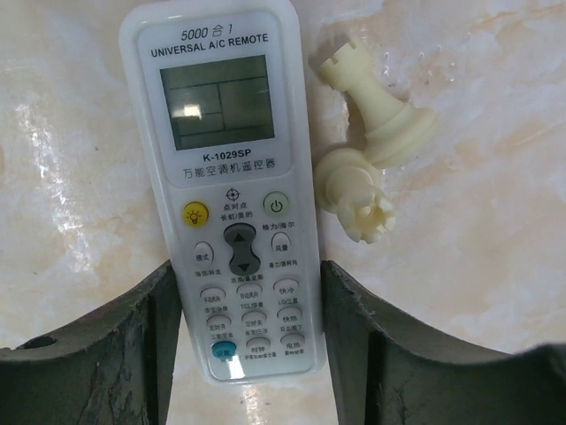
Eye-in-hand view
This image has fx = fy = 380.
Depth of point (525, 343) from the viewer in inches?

7.0 inches.

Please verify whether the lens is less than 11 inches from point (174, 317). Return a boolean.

True

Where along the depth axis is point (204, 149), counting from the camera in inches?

4.4 inches.

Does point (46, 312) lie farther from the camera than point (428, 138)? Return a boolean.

True

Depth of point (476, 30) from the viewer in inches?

4.9 inches.

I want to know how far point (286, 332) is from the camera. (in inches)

5.3 inches.

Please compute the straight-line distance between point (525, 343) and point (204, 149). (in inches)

6.6 inches.

